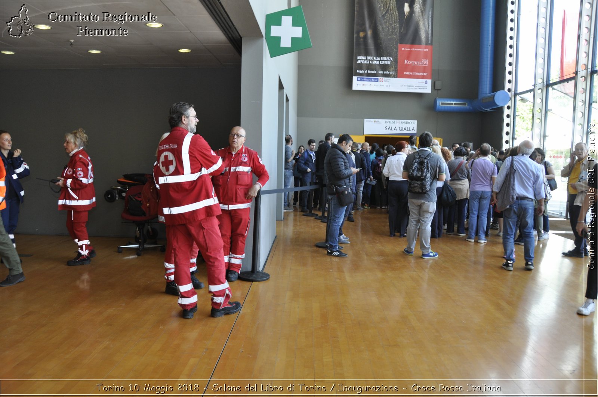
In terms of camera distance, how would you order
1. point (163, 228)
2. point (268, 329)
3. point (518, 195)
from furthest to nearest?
point (163, 228), point (518, 195), point (268, 329)

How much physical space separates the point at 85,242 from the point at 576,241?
6.33m

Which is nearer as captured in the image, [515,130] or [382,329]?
[382,329]

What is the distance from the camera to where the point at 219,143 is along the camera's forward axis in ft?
21.2

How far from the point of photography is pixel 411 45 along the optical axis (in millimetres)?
12875

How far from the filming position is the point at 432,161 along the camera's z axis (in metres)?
5.42

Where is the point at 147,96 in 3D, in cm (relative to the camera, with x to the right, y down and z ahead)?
(-221, -148, 642)

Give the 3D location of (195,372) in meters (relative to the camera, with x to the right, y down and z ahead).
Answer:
(-0.61, 1.02, 2.58)

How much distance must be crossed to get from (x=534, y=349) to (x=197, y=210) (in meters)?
2.54

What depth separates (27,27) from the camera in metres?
4.31

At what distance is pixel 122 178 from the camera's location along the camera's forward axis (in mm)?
6297

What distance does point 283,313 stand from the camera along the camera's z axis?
3582mm

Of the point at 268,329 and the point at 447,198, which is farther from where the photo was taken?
the point at 447,198

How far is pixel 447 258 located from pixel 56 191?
5.39 m

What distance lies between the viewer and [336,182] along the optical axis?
561cm

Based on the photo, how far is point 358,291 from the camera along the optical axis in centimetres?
426

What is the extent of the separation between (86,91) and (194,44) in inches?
93.1

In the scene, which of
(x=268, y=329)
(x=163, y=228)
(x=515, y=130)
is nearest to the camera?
(x=268, y=329)

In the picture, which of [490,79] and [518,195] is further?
[490,79]

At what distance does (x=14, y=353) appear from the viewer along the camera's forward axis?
2771 mm

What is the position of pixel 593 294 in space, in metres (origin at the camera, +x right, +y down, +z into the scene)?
(2.45, 0.80, 3.67)

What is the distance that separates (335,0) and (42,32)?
33.6 feet

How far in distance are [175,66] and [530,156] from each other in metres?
5.37
